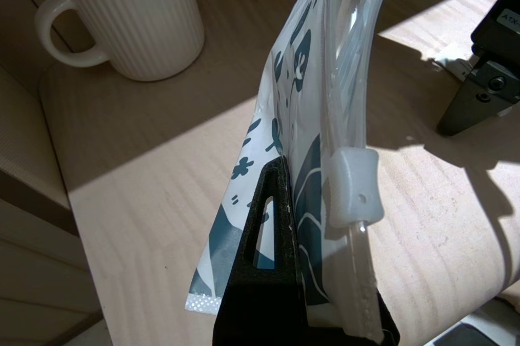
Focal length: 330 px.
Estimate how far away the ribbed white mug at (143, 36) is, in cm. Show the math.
Physical size ≈ 12.6 cm
Edge pixels: (37, 36), (204, 36)
Size in the image = 204 − 37 = 167 px
Depth = focal length × physical size ÷ size in the image = 330 × 12.6 ÷ 167 = 24.9 cm
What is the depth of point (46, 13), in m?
0.23
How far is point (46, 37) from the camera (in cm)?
23.9
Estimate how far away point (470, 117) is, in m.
0.21
